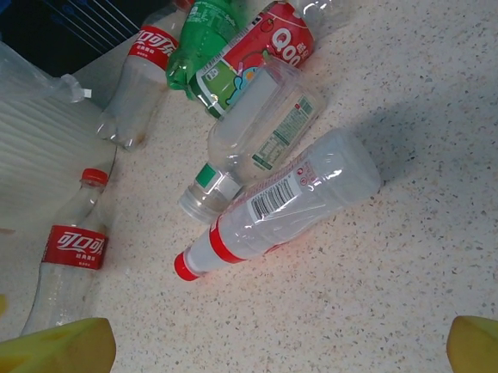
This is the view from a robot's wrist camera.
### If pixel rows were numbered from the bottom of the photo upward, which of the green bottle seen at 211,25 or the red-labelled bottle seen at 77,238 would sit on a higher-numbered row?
the green bottle

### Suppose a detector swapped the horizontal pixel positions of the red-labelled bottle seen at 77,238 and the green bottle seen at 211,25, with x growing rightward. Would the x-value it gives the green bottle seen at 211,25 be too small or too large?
too small

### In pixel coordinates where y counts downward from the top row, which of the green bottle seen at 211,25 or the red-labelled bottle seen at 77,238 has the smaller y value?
the green bottle

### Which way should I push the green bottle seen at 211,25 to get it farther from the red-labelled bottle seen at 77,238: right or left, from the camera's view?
right

